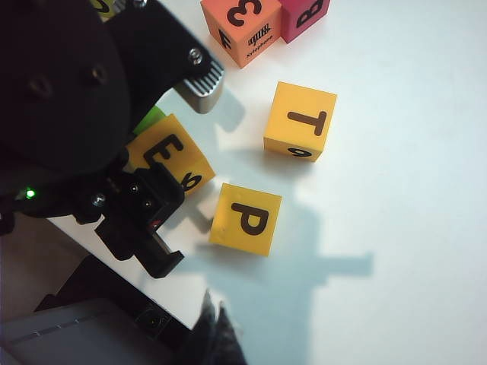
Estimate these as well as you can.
The pink cube @ (x=305, y=17) sits on which side of the fingers, left or right?
(A) left (B) right
-> B
With 60cm more along my pointing direction, would I still be short of the pink cube @ (x=305, y=17)?
(A) No (B) Yes
-> A
